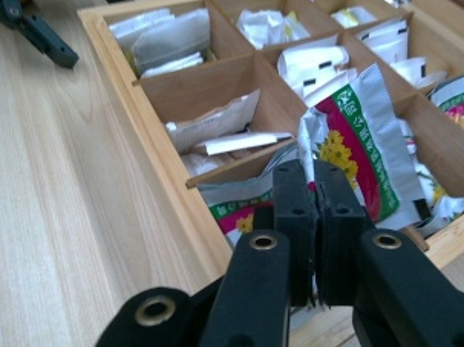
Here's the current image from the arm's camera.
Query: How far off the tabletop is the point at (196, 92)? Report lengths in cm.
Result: 5.9 centimeters.
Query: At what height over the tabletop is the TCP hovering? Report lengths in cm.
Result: 10.1 centimeters.
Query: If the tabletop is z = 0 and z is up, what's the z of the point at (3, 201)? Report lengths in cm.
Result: 0.0 centimeters.
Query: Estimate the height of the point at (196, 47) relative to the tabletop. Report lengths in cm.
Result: 5.1 centimeters.
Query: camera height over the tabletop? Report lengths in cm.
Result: 19.4 centimeters.
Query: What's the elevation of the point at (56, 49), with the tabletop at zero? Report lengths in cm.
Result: 2.4 centimeters.
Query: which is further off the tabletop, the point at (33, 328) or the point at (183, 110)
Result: The point at (183, 110).
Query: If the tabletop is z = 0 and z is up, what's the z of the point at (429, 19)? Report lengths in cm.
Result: 7.4 centimeters.
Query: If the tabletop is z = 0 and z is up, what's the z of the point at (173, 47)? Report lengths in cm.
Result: 5.6 centimeters.
